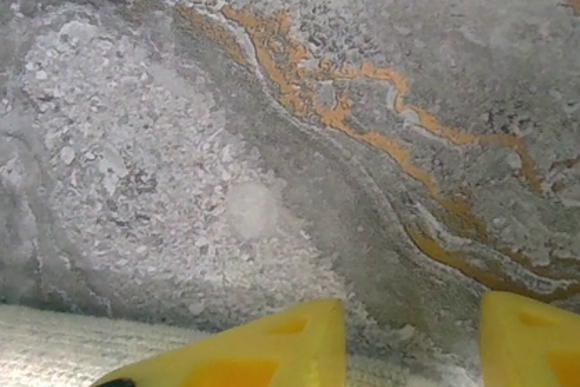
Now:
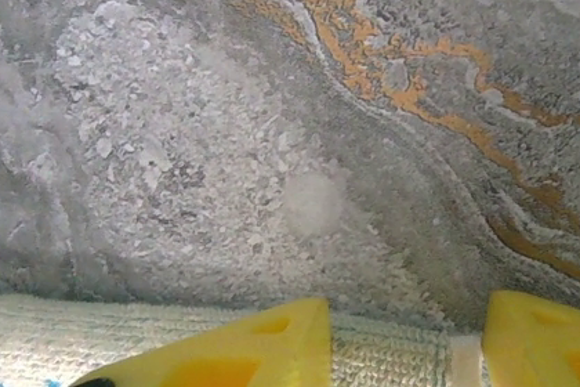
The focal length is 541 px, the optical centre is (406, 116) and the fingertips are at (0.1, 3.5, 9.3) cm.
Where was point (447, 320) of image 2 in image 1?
[370, 319]
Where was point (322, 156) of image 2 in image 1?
[261, 167]
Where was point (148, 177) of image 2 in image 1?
[107, 183]
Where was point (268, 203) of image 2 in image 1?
[213, 209]
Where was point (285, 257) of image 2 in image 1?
[228, 258]
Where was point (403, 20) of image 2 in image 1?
[332, 45]
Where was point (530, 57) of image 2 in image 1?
[443, 81]
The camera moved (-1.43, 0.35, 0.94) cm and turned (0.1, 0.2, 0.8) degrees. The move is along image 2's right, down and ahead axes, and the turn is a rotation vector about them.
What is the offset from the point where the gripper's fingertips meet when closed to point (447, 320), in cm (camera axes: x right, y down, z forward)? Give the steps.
In image 1: (370, 319)
Lens distortion: small
With the camera's turn undone = (370, 319) rotated by (-0.1, -0.2, -0.8) degrees = (371, 321)
Parallax in x = 371 - 447 = -76 px
Pixels from centre = 371 - 406 = -35 px
Depth = (focal length * move right - pixels from centre * move ahead) / parallax = (541 * (-1.43) - (-35) * 0.94) / (-76) = (-773.63 - (-32.9)) / (-76) = -740.73 / (-76) = 9.7 cm
Right of the camera = (x - centre x) * depth / focal length = (447 - 406) * 9.7 / 541 = 0.7 cm
Down from the camera = (y - centre y) * depth / focal length = (320 - 116) * 9.7 / 541 = 3.7 cm
Offset = (right, down, depth) - fingertips = (0.7, 3.7, 9.7) - (0.1, 3.5, 9.3) = (0.6, 0.2, 0.4) cm
Between the fingers? yes
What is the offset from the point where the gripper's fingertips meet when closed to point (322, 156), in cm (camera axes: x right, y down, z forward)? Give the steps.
In image 1: (261, 167)
Lens distortion: small
With the camera's turn undone = (261, 167) rotated by (-0.1, -0.2, -0.8) degrees = (260, 170)
Parallax in x = 260 - 322 = -62 px
Pixels from centre = 260 - 406 = -146 px
Depth = (focal length * move right - pixels from centre * move ahead) / parallax = (541 * (-1.43) - (-146) * 0.94) / (-62) = (-773.63 - (-137.24)) / (-62) = -636.39 / (-62) = 10.3 cm
Right of the camera = (x - centre x) * depth / focal length = (322 - 406) * 10.3 / 541 = -1.6 cm
Down from the camera = (y - centre y) * depth / focal length = (156 - 116) * 10.3 / 541 = 0.8 cm
Offset = (right, down, depth) - fingertips = (-1.6, 0.8, 10.3) - (0.1, 3.5, 9.3) = (-1.7, -2.7, 1.0) cm
Between the fingers? no
